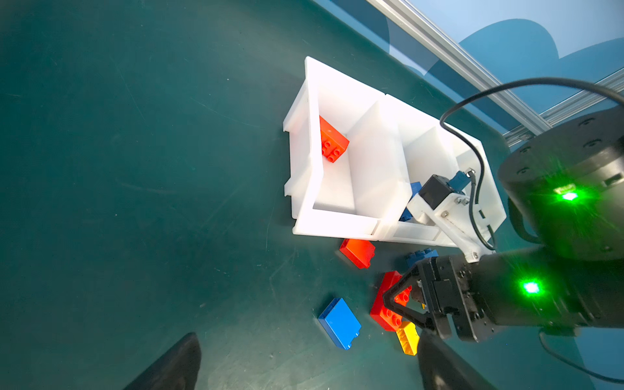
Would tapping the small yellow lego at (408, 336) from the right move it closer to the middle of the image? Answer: Yes
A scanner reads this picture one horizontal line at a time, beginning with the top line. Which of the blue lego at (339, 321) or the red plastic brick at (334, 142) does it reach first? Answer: The red plastic brick
